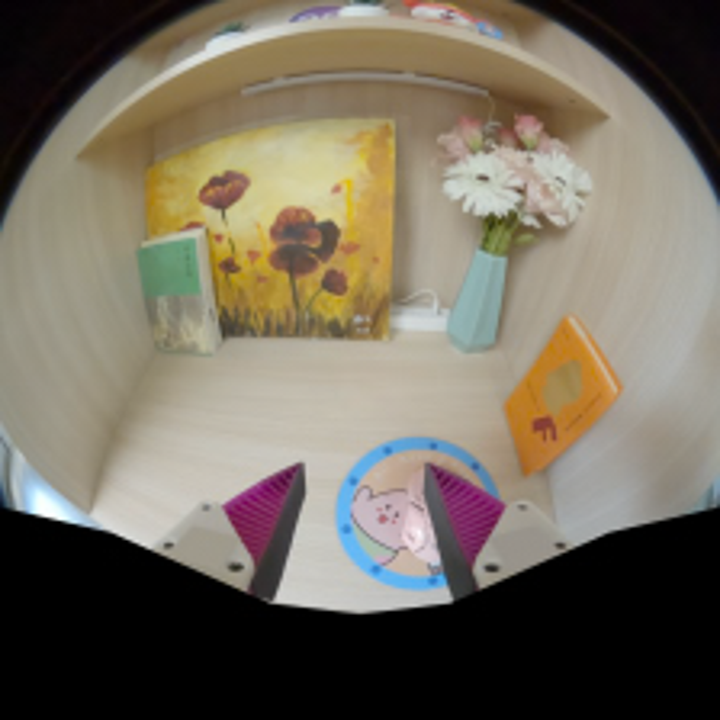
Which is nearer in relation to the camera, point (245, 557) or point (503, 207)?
point (245, 557)

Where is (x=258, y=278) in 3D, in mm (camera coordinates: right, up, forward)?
(-181, 144, 463)

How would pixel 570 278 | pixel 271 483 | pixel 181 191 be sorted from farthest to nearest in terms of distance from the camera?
pixel 181 191 > pixel 570 278 > pixel 271 483

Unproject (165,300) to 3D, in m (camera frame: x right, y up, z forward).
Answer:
(-0.381, 0.114, 0.442)

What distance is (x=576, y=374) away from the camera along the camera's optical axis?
25.4 centimetres

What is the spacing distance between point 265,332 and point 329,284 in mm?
163

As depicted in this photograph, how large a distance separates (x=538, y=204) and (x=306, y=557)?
51.7cm

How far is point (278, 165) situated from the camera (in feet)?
1.159

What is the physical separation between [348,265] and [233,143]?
31.0 cm

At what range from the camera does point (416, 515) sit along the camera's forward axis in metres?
0.278

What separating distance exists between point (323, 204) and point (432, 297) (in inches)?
11.69

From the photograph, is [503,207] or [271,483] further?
[503,207]

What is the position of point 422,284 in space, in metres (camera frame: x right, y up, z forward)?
(0.128, 0.154, 0.559)

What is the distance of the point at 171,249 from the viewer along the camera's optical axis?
1.274ft

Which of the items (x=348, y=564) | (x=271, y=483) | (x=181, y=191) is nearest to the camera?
(x=271, y=483)

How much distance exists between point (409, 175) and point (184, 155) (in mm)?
420

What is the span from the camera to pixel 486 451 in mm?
365

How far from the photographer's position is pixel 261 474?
0.340 metres

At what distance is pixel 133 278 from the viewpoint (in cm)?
39.7

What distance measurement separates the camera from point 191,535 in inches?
2.78

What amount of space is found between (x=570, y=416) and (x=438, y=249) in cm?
38.6

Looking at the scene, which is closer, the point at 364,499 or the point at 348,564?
the point at 348,564

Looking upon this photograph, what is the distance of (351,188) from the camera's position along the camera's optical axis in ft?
1.227
